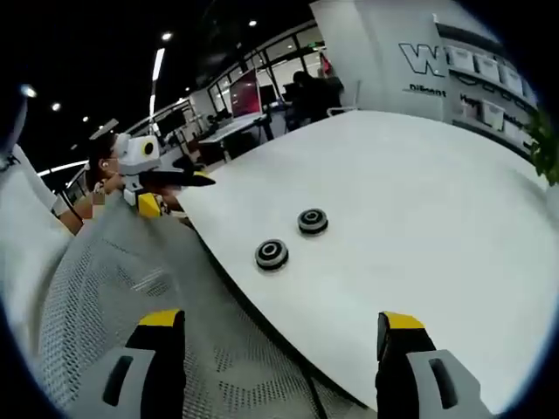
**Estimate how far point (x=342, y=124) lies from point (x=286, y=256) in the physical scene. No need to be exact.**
759 millimetres or so.

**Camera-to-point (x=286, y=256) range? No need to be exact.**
The depth is 228 millimetres.

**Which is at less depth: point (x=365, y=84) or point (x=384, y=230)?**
It's point (x=384, y=230).

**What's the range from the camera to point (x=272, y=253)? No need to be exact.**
About 228 millimetres from the camera.

